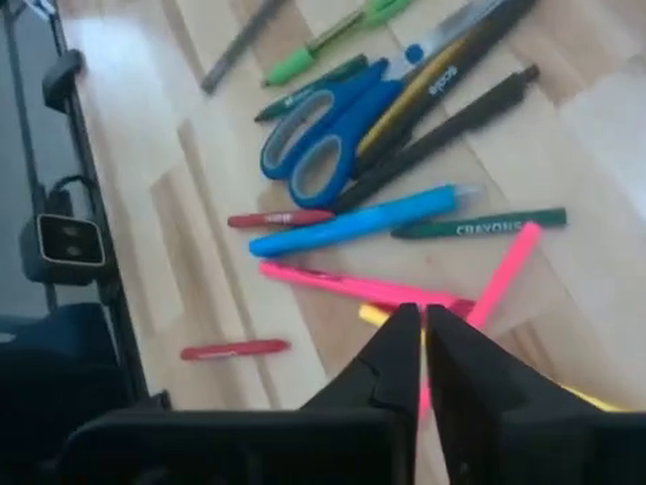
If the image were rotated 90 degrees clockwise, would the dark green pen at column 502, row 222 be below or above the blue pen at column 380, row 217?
below
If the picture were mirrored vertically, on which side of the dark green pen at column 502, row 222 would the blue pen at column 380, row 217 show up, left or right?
left
